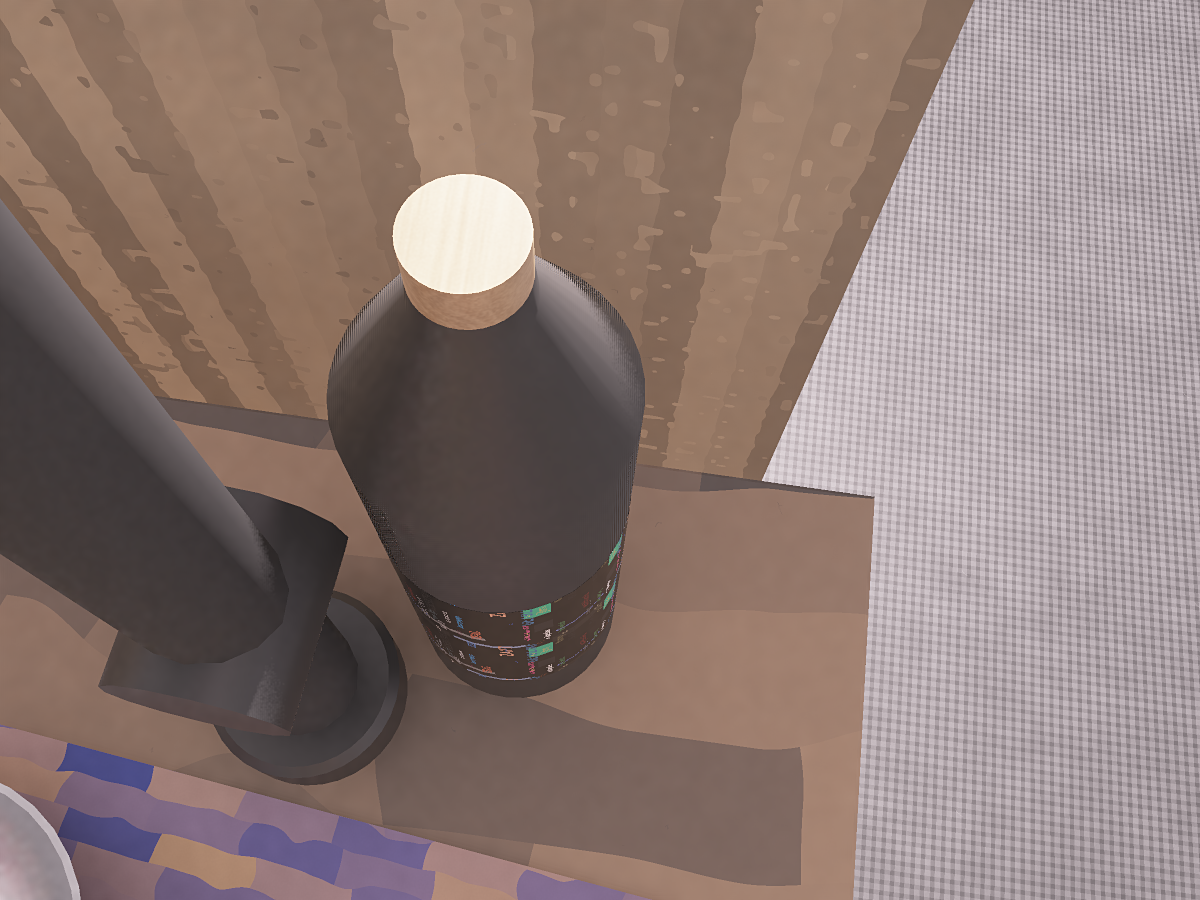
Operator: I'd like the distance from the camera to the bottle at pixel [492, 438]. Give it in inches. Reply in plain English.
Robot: 11.1 inches.
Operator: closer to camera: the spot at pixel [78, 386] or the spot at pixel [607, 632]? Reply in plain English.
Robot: Closer: the spot at pixel [78, 386]
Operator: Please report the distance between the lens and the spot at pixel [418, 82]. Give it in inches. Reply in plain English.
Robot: Its depth is about 25.8 inches.
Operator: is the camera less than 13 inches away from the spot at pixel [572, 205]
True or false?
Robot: false
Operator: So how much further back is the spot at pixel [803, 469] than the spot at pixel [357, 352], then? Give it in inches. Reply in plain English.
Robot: The spot at pixel [803, 469] sits 50.1 inches further back.
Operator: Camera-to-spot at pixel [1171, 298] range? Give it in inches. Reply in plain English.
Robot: Its depth is about 66.5 inches.
